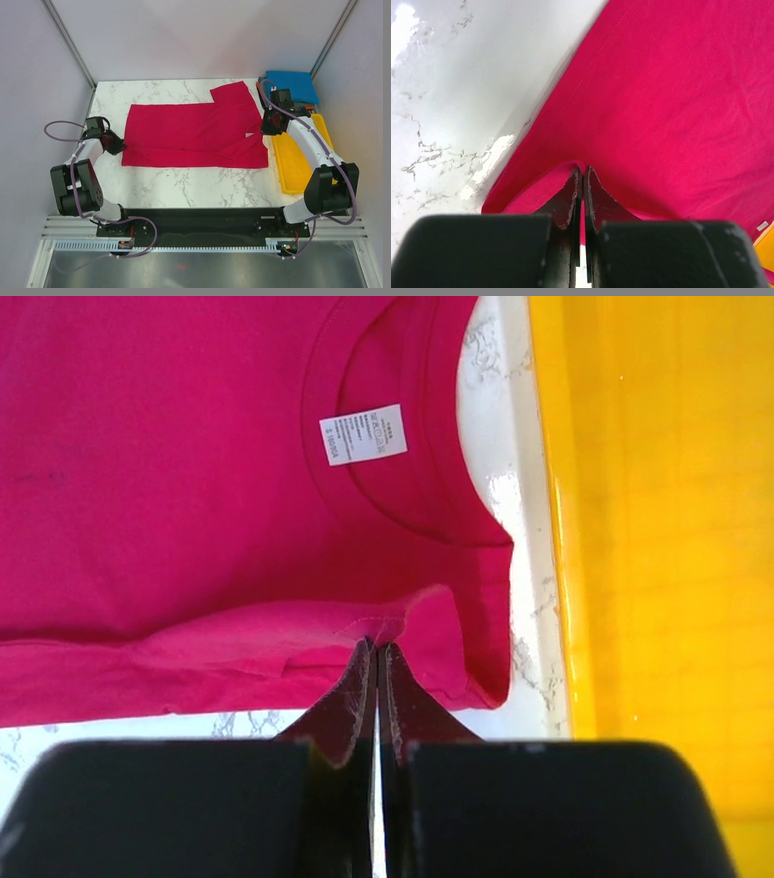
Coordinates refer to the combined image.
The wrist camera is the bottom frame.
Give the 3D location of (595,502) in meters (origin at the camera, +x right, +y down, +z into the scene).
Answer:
(0.110, -0.045, 0.247)

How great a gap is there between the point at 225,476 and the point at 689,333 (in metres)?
0.244

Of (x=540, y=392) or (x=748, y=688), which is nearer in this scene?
(x=540, y=392)

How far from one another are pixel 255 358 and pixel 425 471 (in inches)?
4.22

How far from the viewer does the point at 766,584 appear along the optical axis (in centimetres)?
24.8

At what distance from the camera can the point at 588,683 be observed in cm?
27.7

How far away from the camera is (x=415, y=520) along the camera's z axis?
10.39 inches

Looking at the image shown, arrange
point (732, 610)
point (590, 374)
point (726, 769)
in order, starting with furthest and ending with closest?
point (726, 769)
point (732, 610)
point (590, 374)

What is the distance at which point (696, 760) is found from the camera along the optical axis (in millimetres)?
287

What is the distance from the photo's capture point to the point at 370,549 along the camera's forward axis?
273mm

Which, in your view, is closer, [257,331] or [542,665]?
[257,331]

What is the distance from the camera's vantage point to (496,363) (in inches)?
9.24

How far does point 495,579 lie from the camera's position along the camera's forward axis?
0.269 meters

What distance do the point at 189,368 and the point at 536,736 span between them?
0.298m

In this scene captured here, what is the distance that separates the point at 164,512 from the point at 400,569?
0.146 m

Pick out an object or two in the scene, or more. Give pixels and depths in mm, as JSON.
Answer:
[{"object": "white label", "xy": [361, 434], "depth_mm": 252}, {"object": "red cloth", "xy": [217, 477], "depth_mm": 269}]

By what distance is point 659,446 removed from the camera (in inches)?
9.20

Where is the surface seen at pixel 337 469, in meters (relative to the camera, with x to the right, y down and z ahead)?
(-0.026, -0.065, 0.260)
